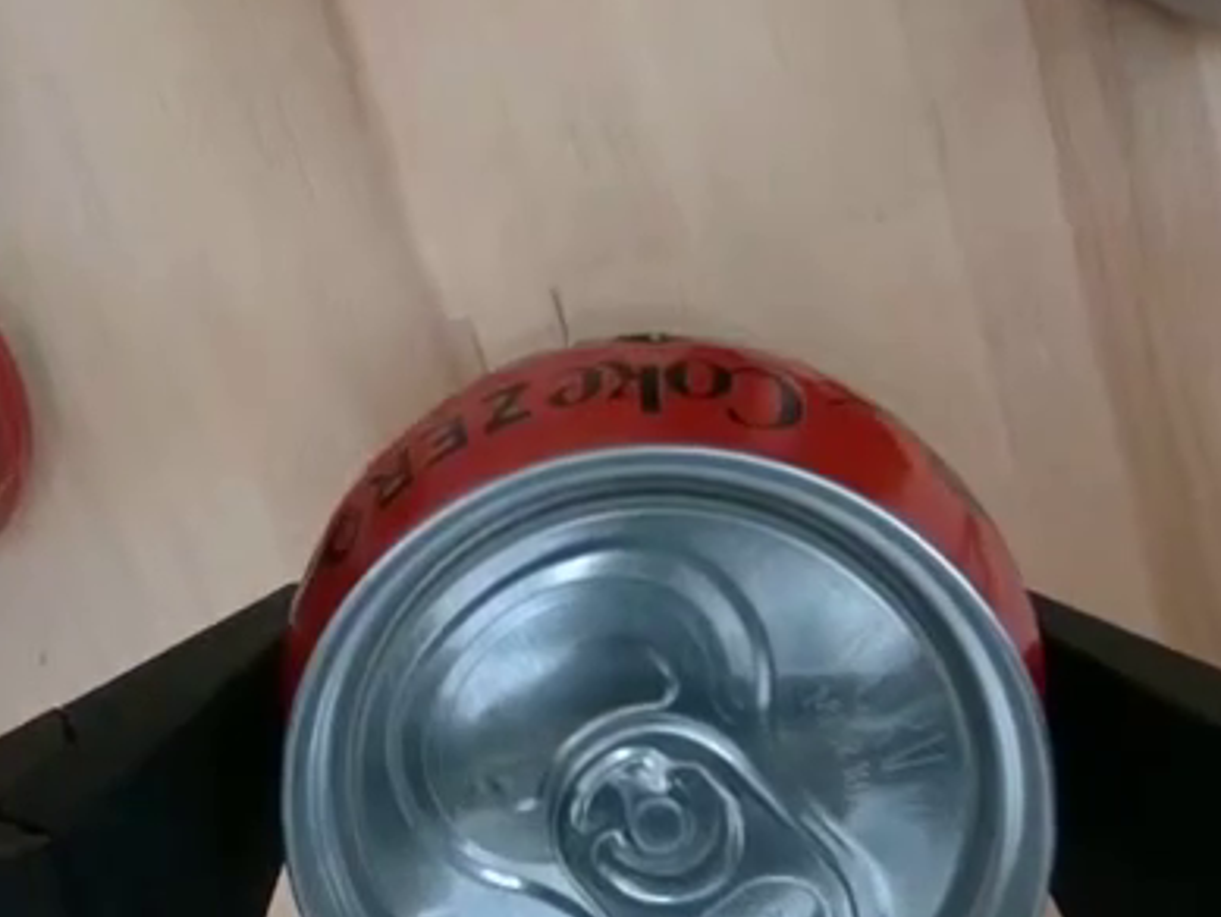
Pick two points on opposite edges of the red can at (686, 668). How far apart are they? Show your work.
Physical span ~ 6.0 cm
Edge pixels: (287, 668), (1040, 668)
Span in the image = 1040 - 287 = 753 px
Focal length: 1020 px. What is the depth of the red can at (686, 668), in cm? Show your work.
Depth = focal length * physical span / span in the image = 1020 * 6.0 / 753 = 8.1 cm
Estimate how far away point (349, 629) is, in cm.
8.0
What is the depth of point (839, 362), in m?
0.187
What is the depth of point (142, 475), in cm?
20.1
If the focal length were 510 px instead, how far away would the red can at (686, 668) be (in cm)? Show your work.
Depth = focal length * physical span / span in the image = 510 * 6.0 / 753 = 4.1 cm
